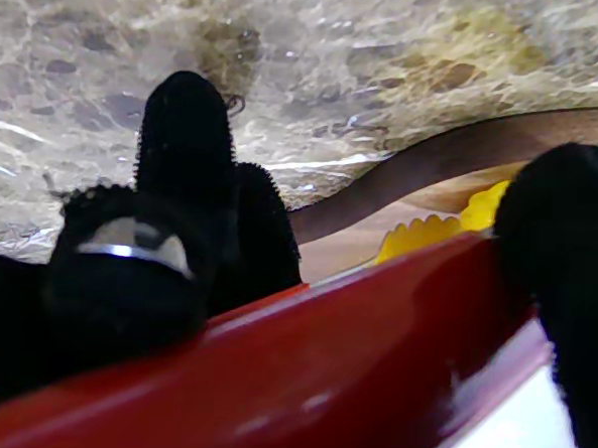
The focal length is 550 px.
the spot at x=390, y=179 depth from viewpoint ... 7.6 in
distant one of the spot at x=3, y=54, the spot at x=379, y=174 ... The spot at x=379, y=174
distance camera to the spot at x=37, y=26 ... 3.8 in
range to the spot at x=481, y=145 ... 6.8 in
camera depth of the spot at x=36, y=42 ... 4.0 in
